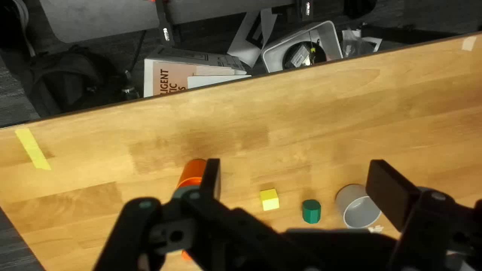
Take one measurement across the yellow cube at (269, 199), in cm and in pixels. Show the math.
True size ≈ 4.2 cm
Edge pixels: (267, 189), (271, 209)
Size in pixels = √((271 − 267)² + (209 − 189)²) = 20 px
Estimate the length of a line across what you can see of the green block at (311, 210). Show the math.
True size ≈ 5.1 cm
Edge pixels: (311, 199), (311, 223)
Size in pixels = 223 − 199 = 24 px
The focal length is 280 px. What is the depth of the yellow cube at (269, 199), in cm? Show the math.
Distance from the camera = focal length × true size ÷ size in pixels = 280 × 4.2 ÷ 20 = 58.8 cm
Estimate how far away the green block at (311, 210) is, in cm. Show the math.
Distance from the camera = focal length × true size ÷ size in pixels = 280 × 5.1 ÷ 24 = 59.5 cm
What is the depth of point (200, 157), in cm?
55.0
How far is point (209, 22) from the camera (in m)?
1.132
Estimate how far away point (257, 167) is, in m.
0.576
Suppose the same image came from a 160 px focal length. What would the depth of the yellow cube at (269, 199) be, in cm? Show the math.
Distance from the camera = focal length × true size ÷ size in pixels = 160 × 4.2 ÷ 20 = 33.6 cm
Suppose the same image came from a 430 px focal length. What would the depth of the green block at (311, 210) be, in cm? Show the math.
Distance from the camera = focal length × true size ÷ size in pixels = 430 × 5.1 ÷ 24 = 91.4 cm
